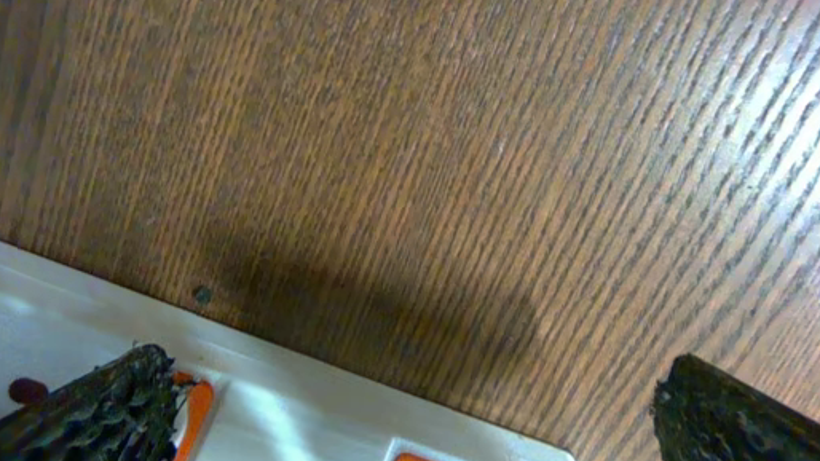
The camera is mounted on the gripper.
How close are the fingertips to the orange-red switch near x=197, y=415, distance-wise?
~1.8 inches

am I lined up on the socket strip near x=299, y=396 to within 0.6 inches
Return a boolean.
false

Along the direction of approach, how far does the socket strip near x=299, y=396 lie ahead of the tips?
~0.2 inches

